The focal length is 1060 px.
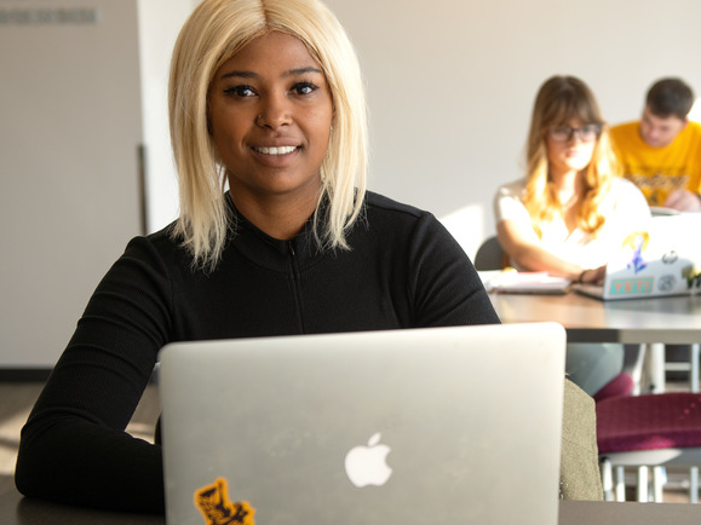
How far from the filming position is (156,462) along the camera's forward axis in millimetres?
1080

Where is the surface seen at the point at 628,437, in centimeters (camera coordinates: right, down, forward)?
(62, 39, 231)

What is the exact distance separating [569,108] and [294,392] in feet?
8.27

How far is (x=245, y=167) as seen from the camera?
4.96ft

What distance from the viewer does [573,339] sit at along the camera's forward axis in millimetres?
2326

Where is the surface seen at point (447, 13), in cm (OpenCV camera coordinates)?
(62, -160, 679)

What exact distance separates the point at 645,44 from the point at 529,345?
6111 millimetres

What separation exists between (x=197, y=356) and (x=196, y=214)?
69 centimetres

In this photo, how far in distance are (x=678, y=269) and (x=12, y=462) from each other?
270 centimetres

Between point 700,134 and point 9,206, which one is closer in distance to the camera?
point 700,134

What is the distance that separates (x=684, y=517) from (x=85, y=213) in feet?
16.5

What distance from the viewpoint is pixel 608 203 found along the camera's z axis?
125 inches

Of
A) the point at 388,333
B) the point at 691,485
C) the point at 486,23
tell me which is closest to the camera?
the point at 388,333

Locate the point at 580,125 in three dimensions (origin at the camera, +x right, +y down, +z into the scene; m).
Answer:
(0.70, -0.42, 3.17)

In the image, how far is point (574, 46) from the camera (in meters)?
6.64

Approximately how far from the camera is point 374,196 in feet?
5.39

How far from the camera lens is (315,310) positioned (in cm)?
151

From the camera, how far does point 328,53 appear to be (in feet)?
4.93

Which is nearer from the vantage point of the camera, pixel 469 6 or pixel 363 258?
pixel 363 258

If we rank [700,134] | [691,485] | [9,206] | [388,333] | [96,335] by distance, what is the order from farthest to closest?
[9,206] > [700,134] > [691,485] > [96,335] > [388,333]

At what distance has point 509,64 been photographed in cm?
673

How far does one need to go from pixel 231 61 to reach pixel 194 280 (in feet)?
1.02

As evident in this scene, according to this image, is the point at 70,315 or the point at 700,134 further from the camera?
the point at 70,315
